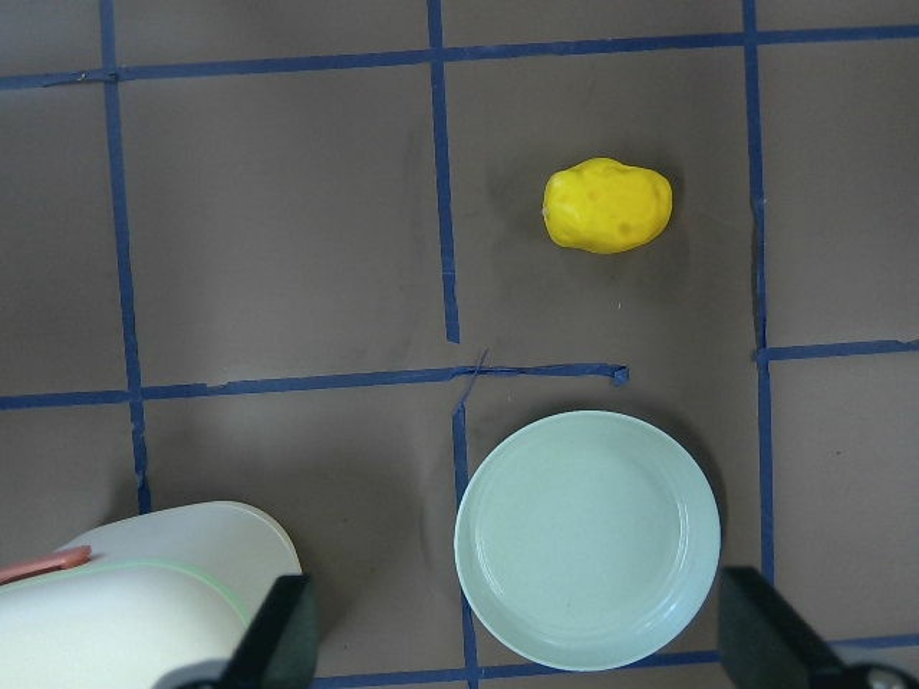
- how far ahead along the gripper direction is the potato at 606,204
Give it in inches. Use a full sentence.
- The forward distance from the fingertips along the tool axis to the potato at 606,204 is 11.9 inches.
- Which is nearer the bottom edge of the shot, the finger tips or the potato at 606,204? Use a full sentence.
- The finger tips are nearer the bottom of the shot than the potato at 606,204.
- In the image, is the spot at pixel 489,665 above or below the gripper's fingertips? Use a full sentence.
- In the image, the spot at pixel 489,665 is below the gripper's fingertips.
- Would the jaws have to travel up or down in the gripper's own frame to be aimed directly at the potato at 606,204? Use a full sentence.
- To aim directly at the potato at 606,204, the end effector must shift, in its own frame, up.
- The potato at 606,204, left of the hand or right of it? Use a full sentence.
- Measured against the claw, the potato at 606,204 lies right.
